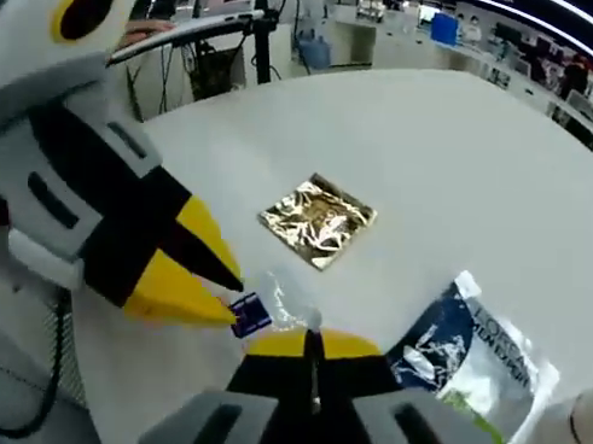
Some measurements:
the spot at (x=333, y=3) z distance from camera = 249 centimeters
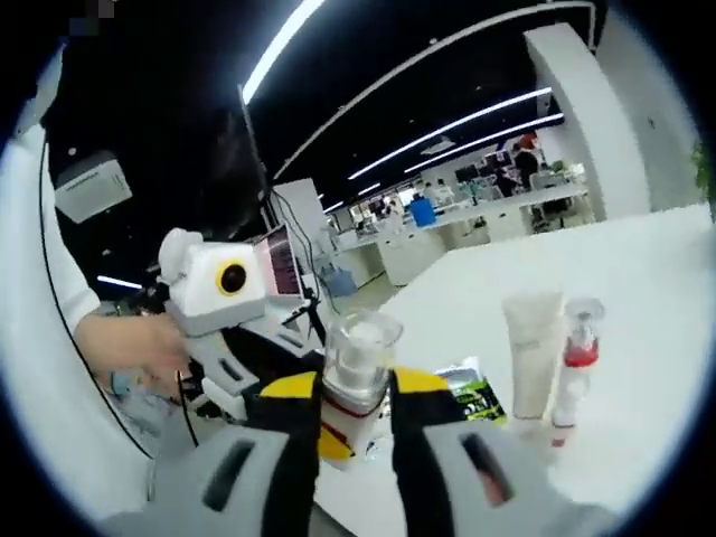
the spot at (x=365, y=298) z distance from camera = 336 centimeters
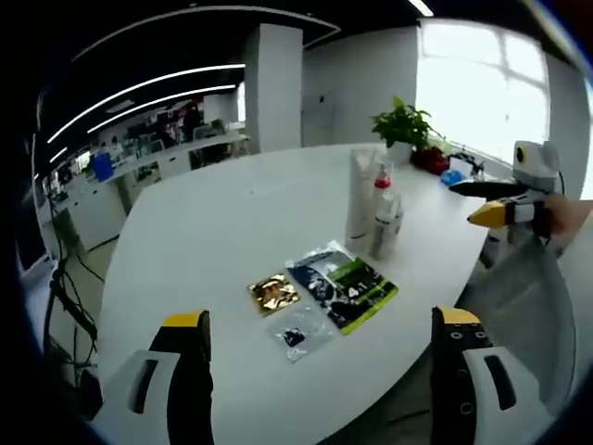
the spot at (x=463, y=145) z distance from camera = 159 centimeters
